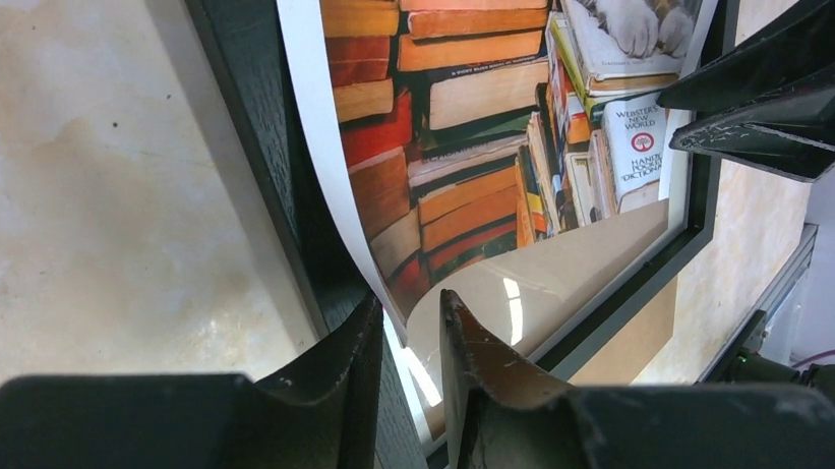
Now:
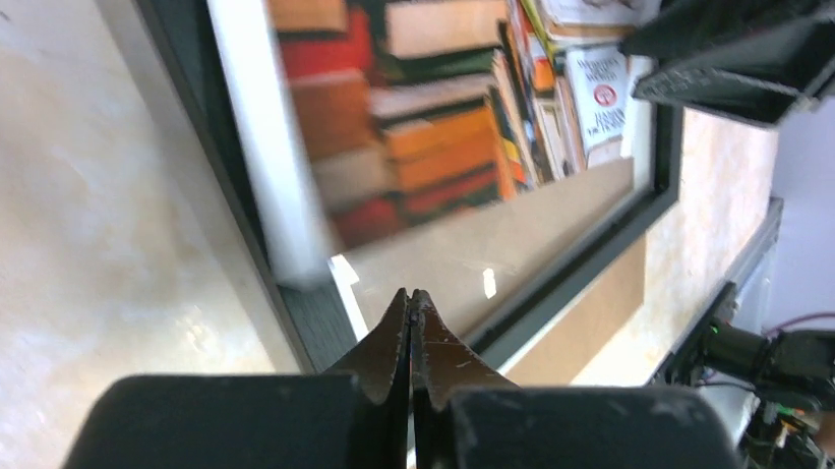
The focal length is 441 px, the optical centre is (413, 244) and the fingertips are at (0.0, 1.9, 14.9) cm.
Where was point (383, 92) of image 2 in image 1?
[417, 162]
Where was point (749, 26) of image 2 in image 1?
[791, 86]
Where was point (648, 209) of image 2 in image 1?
[682, 248]
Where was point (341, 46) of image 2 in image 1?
[388, 127]
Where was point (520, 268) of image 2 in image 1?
[551, 311]
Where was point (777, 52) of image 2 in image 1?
[819, 110]
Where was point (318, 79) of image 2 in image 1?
[370, 160]
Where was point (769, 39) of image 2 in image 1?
[810, 98]
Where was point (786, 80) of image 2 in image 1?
[828, 139]
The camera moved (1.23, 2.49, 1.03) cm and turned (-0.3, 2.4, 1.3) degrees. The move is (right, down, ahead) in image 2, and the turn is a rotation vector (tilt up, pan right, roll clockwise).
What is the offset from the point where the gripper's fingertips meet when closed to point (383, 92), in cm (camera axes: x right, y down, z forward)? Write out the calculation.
In image 1: (417, 162)
Lens distortion: small
Without the rotation = (417, 162) rotated by (0.3, -2.4, -1.3) degrees = (397, 160)
Shift in y = 160 − 92 = 68 px
Pixels from centre = 160 − 244 = -84 px
Depth = (focal length × move down − pixels from centre × move ahead) ÷ shift = (441 × 2.49 − (-84) × 1.03) ÷ 68 = (1098.09 − (-86.52)) ÷ 68 = 1184.61 ÷ 68 = 17.4 cm
Right of the camera = (x − centre x) × depth ÷ focal length = (383 − 413) × 17.4 ÷ 441 = -1.2 cm
Down from the camera = (y − centre y) × depth ÷ focal length = (92 − 244) × 17.4 ÷ 441 = -6.0 cm
Offset = (right, down, depth) − fingertips = (-1.2, -6.0, 17.4) − (0.0, 1.9, 14.9) = (-1.2, -7.9, 2.5) cm
Would the fingertips close on that exact spot? no
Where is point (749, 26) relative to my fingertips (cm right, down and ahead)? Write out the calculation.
In image 1: (791, 86)
Lens distortion: small
Without the rotation = (791, 86) rotated by (0.3, -2.4, -1.3) degrees = (757, 81)
Shift in y = 81 − 26 = 55 px
Pixels from centre = 81 − 244 = -163 px
Depth = (focal length × move down − pixels from centre × move ahead) ÷ shift = (441 × 2.49 − (-163) × 1.03) ÷ 55 = (1098.09 − (-167.89)) ÷ 55 = 1265.98 ÷ 55 = 23.0 cm
Right of the camera ≈ 17.8 cm
Down from the camera ≈ -11.5 cm
Offset = (right, down, depth) − fingertips = (17.8, -11.5, 23.0) − (0.0, 1.9, 14.9) = (17.8, -13.4, 8.1) cm
Would the fingertips close on that exact spot? no
